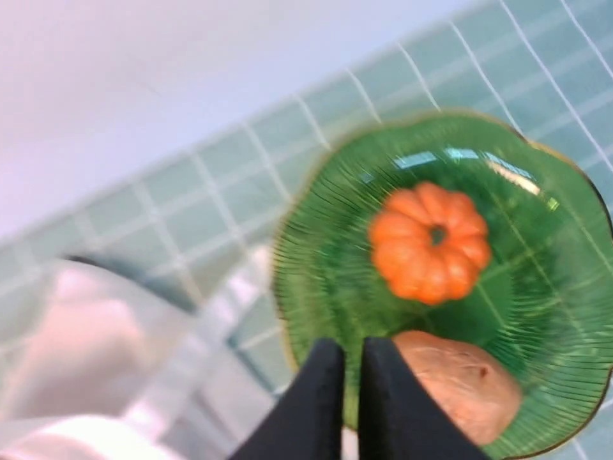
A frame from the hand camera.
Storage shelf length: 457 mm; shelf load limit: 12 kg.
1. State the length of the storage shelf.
The storage shelf is 457 mm long.
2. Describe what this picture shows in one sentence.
A green scalloped plate holding an orange pumpkin-shaped object and a brown potato-like object sits on a grey-green surface with a pale grid, with whitish material at the lower left and dark gripper tips at the bottom edge.
3. Guess how far the potato @ 461,384 is from the lens.
35.4cm
4. Can you tell how far the surface at 553,38 is from the camera?
49.4cm
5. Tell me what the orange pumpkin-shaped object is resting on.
On the green plate.
6. Which is the far one, the surface at 37,111 or the surface at 17,347?
the surface at 17,347
